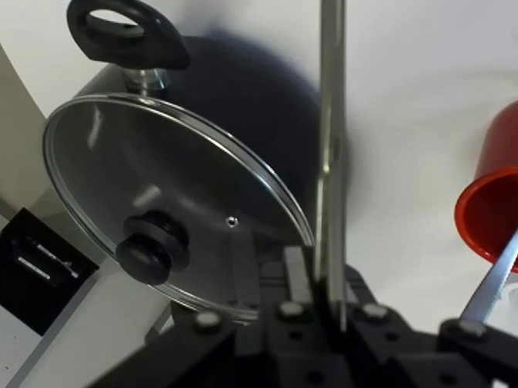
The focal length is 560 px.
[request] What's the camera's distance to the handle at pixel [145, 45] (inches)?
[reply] 13.0 in or so.
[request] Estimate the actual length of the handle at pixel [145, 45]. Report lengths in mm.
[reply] I make the handle at pixel [145, 45] about 76 mm.
